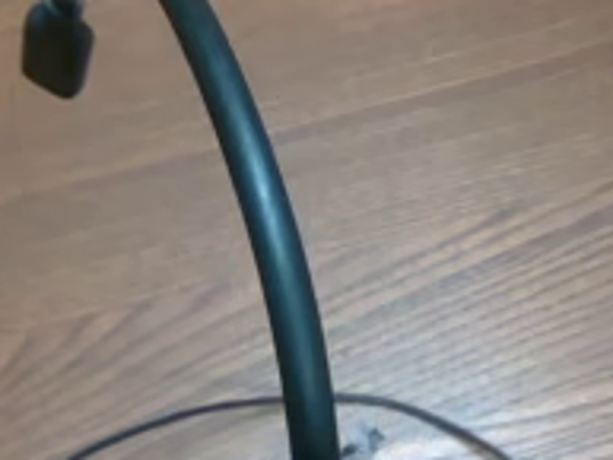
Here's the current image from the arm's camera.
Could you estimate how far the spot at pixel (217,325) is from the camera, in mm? 613 mm
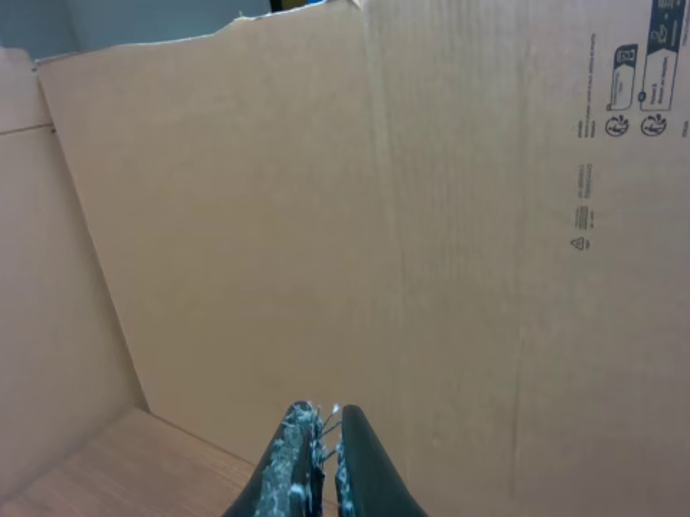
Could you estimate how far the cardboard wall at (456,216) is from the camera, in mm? 466 mm
